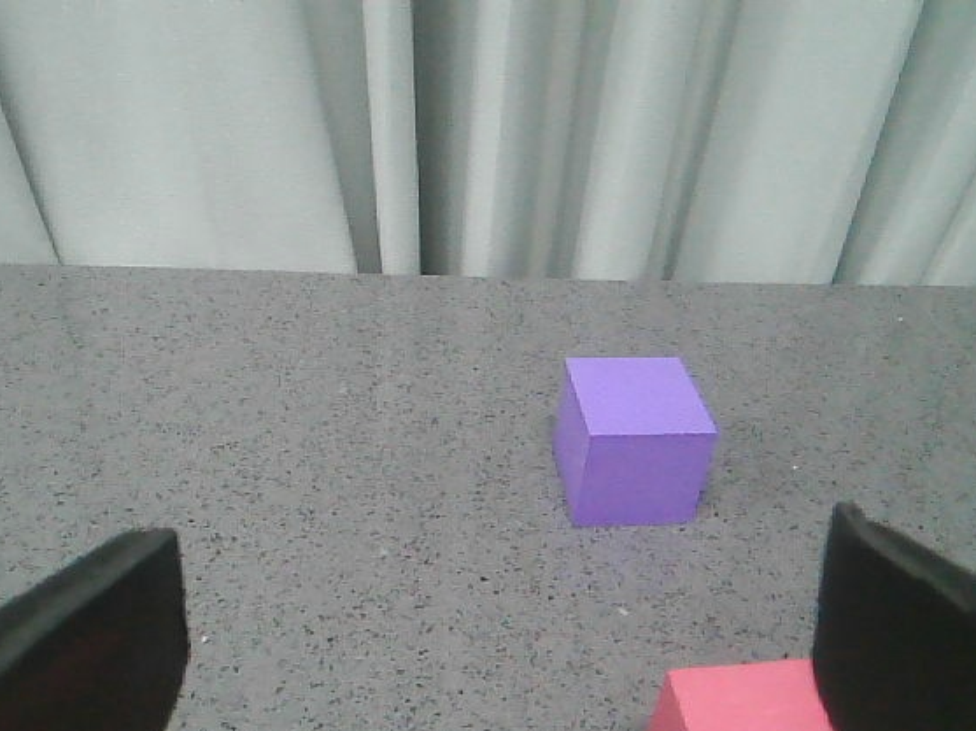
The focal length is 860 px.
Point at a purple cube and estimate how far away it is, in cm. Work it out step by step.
Pixel: (633, 430)
Edge pixels: (636, 358), (636, 523)
Apparent size = 523 - 358 = 165 px
Physical size ~ 8.2 cm
Distance = focal length * physical size / apparent size = 860 * 8.2 / 165 = 42.7 cm
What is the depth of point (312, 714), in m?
0.333
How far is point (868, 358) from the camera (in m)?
0.561
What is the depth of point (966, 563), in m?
0.422
